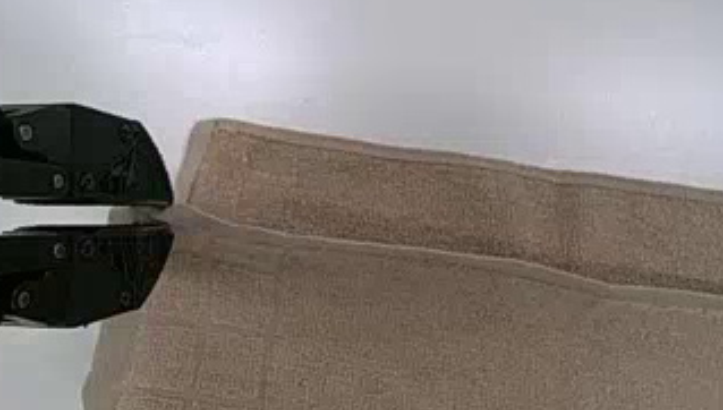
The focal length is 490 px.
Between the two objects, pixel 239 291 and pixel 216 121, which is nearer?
pixel 239 291

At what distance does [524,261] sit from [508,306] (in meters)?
0.028

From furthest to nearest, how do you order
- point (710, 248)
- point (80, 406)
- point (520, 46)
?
point (520, 46) → point (710, 248) → point (80, 406)

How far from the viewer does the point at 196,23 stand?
1.043 ft

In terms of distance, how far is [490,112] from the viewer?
1.001ft

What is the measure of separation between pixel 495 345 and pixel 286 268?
0.115 meters

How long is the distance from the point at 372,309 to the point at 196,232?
10.3 cm

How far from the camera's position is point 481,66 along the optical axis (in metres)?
0.317

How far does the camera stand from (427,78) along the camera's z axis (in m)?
0.312

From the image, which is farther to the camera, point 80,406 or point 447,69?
point 447,69

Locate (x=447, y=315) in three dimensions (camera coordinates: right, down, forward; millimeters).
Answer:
(44, 58, 256)

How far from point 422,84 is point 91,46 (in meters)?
0.213

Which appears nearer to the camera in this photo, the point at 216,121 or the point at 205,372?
the point at 205,372

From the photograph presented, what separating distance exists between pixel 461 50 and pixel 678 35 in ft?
0.478

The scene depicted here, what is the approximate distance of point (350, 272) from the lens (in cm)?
26.2

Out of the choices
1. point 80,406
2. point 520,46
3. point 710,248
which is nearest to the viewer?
point 80,406

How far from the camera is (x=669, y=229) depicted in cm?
28.3

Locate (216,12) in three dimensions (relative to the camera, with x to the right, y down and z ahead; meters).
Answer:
(-0.096, -0.127, 0.322)

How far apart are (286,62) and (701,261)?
0.267 metres

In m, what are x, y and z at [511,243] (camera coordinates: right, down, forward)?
(0.082, 0.022, 0.276)

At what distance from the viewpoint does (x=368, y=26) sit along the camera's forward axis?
323 millimetres

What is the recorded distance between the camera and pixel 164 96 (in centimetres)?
29.8

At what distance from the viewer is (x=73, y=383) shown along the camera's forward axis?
239 millimetres
